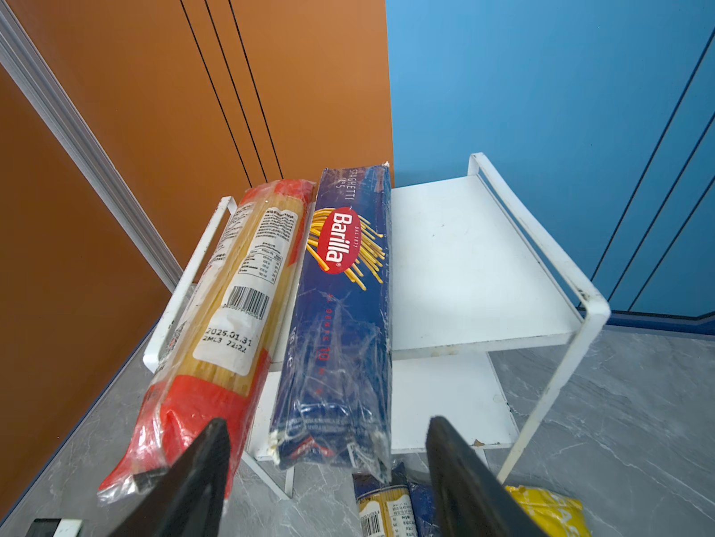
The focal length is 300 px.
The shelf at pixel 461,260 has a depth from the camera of 257 mm.
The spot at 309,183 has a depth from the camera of 338 mm.
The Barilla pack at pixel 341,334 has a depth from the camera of 166 mm.
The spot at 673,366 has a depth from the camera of 520 mm.
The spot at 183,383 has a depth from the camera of 158 mm.
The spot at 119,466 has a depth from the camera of 151 mm.
